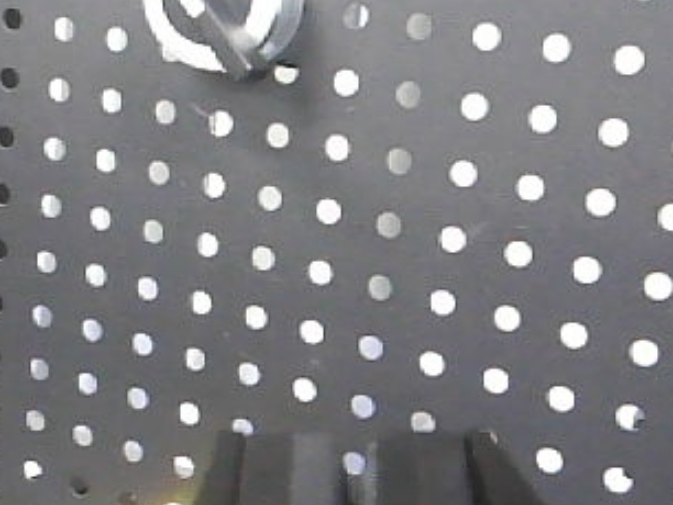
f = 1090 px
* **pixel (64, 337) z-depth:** 12.2 inches
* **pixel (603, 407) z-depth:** 10.2 inches
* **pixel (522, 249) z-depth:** 10.2 inches
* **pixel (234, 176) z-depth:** 11.1 inches
